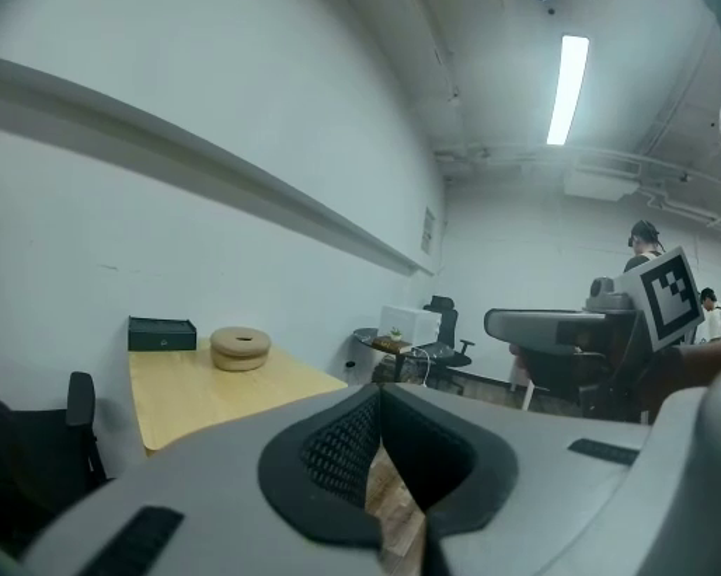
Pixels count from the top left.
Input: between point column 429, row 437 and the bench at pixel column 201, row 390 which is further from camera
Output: bench at pixel column 201, row 390
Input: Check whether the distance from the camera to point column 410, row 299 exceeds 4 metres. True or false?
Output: False.
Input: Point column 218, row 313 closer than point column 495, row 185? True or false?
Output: True.
